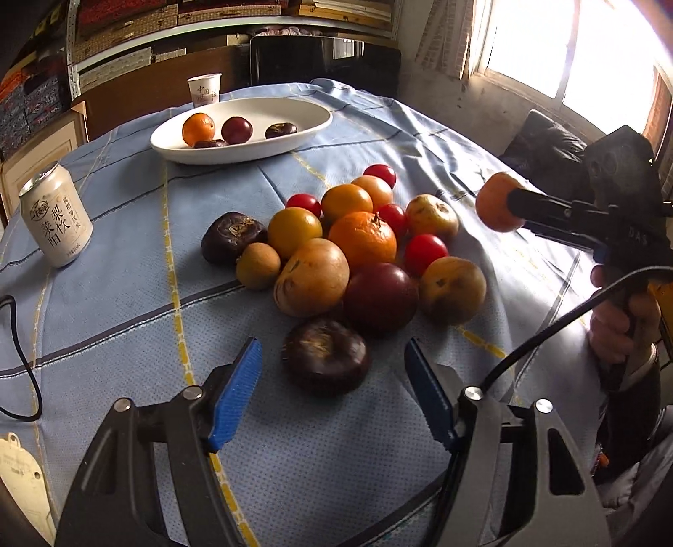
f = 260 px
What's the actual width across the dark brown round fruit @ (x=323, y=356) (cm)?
Around 4.2 centimetres

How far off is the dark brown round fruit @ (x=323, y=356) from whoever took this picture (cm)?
Around 11.3 centimetres

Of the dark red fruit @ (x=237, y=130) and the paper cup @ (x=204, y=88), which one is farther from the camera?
The paper cup

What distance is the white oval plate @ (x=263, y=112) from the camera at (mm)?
Around 369 millimetres

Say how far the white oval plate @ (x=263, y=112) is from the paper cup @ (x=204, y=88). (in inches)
Around 6.3 inches

